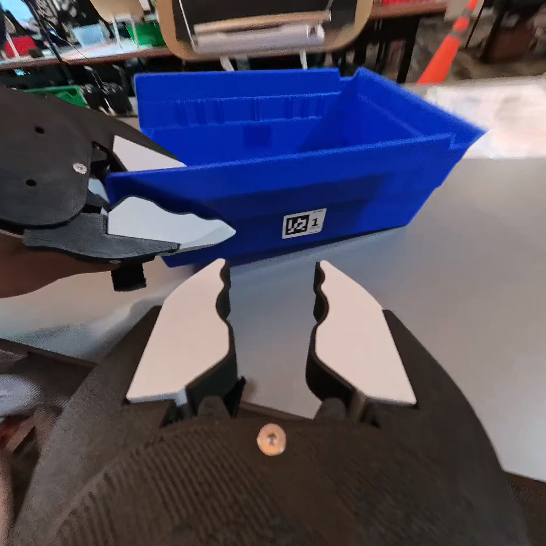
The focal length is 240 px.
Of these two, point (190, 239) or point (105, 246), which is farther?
point (190, 239)

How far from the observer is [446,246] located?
0.245 m

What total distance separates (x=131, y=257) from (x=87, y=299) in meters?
0.160

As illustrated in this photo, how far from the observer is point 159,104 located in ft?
0.931

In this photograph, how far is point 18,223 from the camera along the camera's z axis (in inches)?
4.23

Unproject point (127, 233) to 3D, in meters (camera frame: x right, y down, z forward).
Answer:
(-0.084, -0.023, 0.138)

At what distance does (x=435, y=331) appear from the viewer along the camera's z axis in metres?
0.190

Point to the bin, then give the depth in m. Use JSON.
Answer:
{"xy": [296, 164], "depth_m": 0.162}

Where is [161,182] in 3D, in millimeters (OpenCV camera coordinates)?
(-70, -57, 150)

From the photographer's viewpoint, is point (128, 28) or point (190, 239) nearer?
point (190, 239)

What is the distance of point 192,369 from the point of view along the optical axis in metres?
0.068

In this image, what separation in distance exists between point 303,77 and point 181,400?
0.374 m

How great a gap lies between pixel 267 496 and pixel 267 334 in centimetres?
16.1

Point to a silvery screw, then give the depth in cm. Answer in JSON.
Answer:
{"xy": [271, 443], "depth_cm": 5.3}

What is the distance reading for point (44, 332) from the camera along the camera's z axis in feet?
0.745

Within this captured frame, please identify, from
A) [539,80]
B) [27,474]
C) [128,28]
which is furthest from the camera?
[128,28]

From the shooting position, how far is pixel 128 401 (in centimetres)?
6.1

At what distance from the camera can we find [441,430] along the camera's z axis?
0.056 m

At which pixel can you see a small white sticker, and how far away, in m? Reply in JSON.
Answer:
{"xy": [303, 223], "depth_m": 0.218}

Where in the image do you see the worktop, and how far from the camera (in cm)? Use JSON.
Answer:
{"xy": [449, 268], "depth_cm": 22.8}

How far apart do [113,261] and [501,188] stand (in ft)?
1.378

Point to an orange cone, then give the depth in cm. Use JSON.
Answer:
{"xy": [443, 50], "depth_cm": 214.9}
